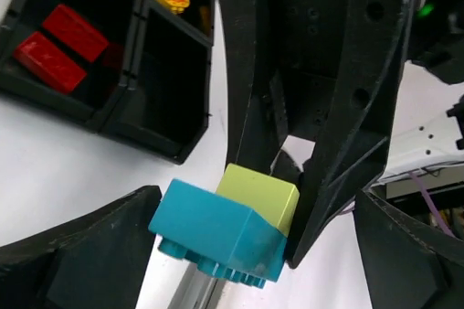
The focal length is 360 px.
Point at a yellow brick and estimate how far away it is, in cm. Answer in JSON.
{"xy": [272, 197], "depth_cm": 14.8}
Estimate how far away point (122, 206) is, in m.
0.117
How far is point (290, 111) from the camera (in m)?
0.208
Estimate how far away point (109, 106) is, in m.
0.393
